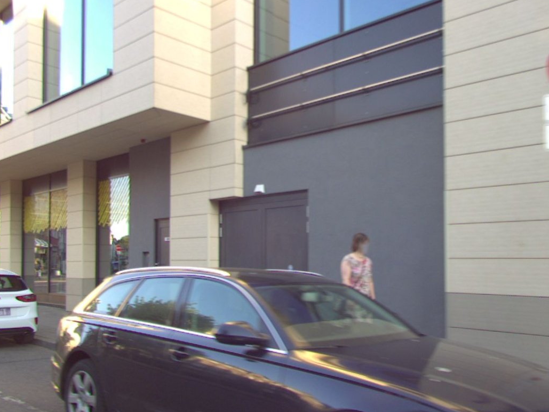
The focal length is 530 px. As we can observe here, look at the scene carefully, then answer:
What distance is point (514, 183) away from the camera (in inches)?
240

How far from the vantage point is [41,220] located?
1646 centimetres

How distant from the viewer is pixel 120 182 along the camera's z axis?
13220 mm

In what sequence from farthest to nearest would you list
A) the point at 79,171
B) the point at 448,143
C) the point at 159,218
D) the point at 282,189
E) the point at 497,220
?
the point at 79,171, the point at 159,218, the point at 282,189, the point at 448,143, the point at 497,220

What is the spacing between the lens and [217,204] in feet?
33.4

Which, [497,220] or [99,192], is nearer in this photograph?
[497,220]

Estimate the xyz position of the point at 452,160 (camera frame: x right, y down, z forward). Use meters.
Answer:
(2.25, -0.56, 6.68)

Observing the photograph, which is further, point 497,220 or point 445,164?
point 445,164

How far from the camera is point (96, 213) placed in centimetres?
1410

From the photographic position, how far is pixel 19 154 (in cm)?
1329

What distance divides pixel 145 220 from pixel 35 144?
128 inches

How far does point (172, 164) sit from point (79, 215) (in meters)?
4.37

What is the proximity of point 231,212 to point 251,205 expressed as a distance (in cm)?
50

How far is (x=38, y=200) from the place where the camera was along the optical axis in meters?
16.7

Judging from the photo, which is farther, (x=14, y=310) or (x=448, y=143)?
(x=14, y=310)

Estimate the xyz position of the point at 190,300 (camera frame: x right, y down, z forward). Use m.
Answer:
(-0.77, 0.86, 4.94)

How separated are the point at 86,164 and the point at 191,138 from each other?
4722 mm

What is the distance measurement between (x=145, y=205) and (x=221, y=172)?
9.37ft

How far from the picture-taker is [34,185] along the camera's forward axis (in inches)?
684

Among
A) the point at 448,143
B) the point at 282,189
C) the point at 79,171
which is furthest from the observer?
the point at 79,171

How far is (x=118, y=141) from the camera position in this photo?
1185cm

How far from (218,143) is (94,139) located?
3.30 meters

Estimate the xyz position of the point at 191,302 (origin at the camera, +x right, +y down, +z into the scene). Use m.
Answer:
(-0.89, 1.01, 5.74)
